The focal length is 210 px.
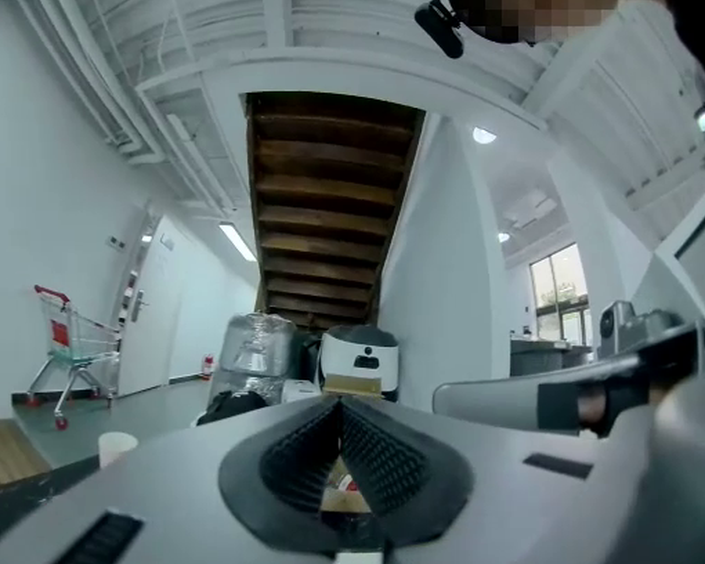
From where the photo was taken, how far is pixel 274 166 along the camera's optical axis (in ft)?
4.927

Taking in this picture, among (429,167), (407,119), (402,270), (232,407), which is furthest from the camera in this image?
(402,270)

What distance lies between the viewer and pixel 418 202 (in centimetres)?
166.5

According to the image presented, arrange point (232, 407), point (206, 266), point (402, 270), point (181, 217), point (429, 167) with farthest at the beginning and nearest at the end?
1. point (206, 266)
2. point (181, 217)
3. point (402, 270)
4. point (429, 167)
5. point (232, 407)

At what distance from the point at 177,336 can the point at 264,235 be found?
199.2 centimetres

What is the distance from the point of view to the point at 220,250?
329.3 centimetres

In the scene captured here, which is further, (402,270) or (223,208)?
(223,208)

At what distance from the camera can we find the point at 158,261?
5.837ft

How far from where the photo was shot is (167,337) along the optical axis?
2.052 metres

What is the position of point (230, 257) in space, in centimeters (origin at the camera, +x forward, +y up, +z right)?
(364.2, 49.3, -235.5)

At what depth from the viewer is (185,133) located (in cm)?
115.2

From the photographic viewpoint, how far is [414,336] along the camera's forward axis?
1.404m

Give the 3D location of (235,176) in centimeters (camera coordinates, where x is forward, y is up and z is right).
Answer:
(198.4, 119.3, -127.2)

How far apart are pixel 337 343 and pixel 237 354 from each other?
68.2cm

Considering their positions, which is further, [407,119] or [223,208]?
[223,208]

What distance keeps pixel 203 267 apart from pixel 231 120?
240.9 cm

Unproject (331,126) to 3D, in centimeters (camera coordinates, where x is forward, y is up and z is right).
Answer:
(130.4, 111.8, -13.9)

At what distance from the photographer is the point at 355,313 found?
247.6 cm

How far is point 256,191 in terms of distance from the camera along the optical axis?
1.554 m

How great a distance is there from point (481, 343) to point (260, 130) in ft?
6.361

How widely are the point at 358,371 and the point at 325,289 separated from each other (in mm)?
1217

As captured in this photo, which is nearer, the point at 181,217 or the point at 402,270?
the point at 402,270

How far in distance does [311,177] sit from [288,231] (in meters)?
0.561
